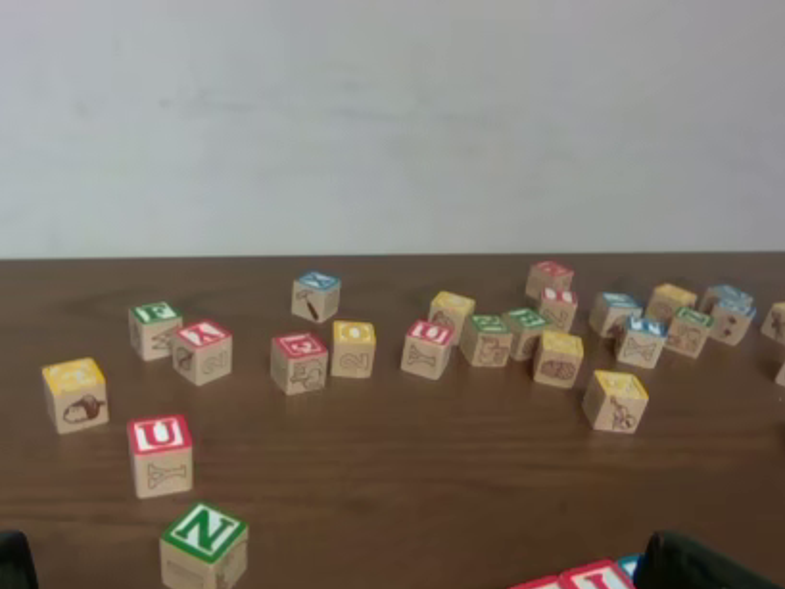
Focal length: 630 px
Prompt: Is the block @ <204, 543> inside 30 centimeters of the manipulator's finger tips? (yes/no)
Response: Yes

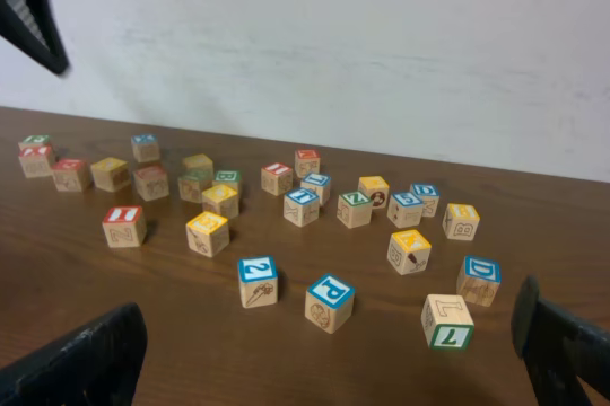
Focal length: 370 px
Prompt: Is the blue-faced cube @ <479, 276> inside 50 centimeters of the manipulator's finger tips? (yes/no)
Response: Yes

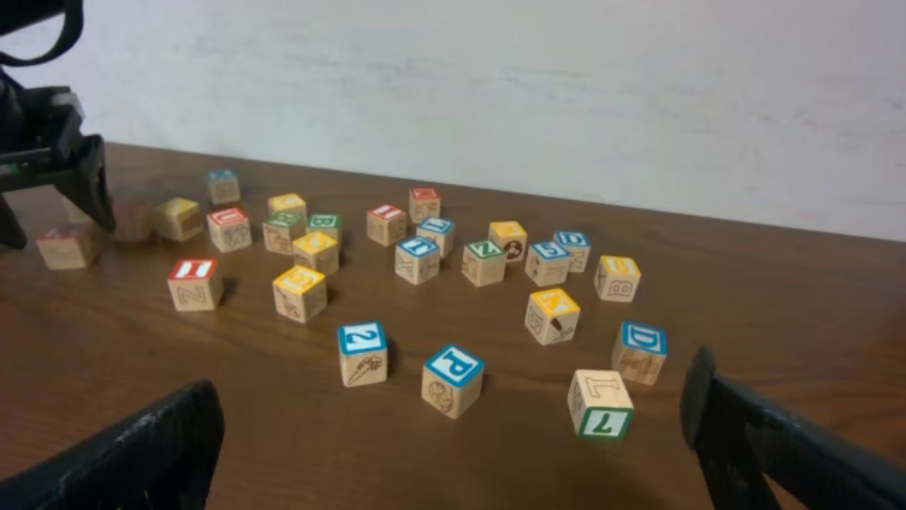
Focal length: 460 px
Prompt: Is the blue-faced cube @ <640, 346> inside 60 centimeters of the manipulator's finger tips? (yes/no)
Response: Yes

